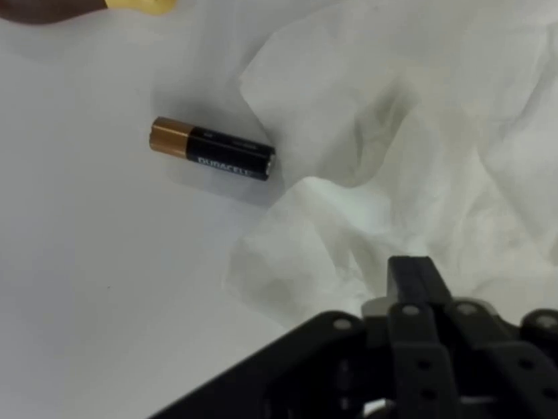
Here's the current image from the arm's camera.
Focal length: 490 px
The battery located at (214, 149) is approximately 1.4 cm in width.
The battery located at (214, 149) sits 18.3 cm from the camera.
